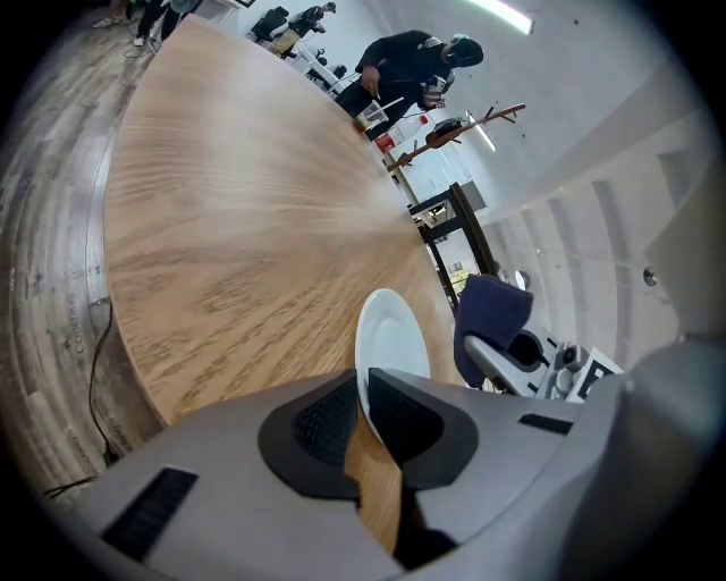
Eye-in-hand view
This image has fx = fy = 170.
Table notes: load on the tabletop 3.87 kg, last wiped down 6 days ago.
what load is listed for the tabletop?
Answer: 3.87 kg
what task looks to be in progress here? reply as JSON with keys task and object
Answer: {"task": "grasping or placing", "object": "white plate"}
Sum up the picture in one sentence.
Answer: A fisheye view from a gripper holding or reaching for a white plate at a wooden table, with people in the room behind.
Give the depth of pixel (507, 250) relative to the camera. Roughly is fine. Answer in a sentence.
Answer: The camera depth at pixel (507, 250) is 4005 millimeters.
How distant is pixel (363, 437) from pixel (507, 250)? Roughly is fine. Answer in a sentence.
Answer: The actual distance between pixel (507, 250) and pixel (363, 437) is close to 5852 millimeters.
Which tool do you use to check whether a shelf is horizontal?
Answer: A spirit level
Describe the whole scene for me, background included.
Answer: A grey gripper with black fingertips is at a large wood-grain table, with a white plate at its fingers. Behind the table there's a person in dark clothes and a cap, a wooden coat-rack-like stand and more people further back in a bright white room. The floor is grey wood-look planks with a black cable on it, and a dark blue padded object and some pale equipment are off to the right.
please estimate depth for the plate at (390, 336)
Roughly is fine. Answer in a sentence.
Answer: The z-distance from the camera to the plate at (390, 336) is 170 millimeters.
